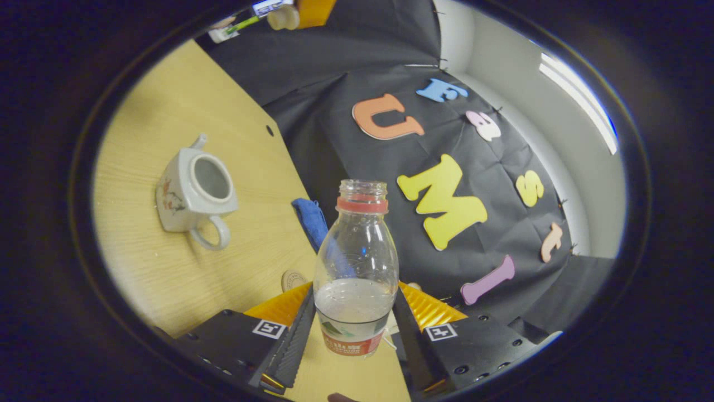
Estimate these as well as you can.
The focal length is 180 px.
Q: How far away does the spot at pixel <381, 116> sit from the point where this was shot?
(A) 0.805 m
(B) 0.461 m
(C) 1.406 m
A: (A)
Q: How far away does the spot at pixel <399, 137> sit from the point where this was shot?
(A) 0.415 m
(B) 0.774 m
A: (B)
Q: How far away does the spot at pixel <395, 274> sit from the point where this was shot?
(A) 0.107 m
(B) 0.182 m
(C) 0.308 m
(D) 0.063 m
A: (A)
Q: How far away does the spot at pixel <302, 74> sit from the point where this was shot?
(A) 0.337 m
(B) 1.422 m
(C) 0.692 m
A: (C)
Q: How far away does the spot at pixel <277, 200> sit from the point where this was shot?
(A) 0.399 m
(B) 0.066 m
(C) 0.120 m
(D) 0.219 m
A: (A)
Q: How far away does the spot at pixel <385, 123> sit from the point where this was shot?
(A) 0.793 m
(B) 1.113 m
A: (A)
